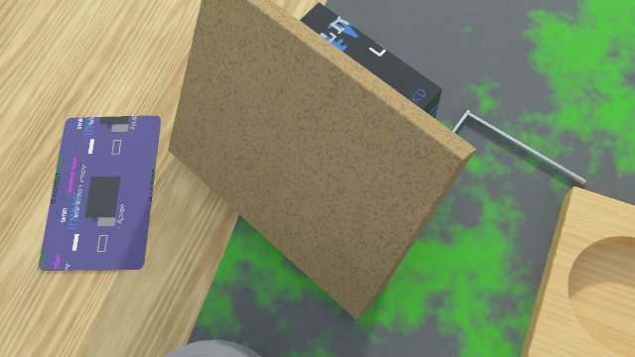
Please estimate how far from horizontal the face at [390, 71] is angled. 0 degrees.
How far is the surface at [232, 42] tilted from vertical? 34 degrees.
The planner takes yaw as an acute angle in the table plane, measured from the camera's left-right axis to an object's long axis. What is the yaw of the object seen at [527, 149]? 37 degrees.
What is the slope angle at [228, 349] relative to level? 65 degrees.
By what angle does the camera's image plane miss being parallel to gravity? 68 degrees.
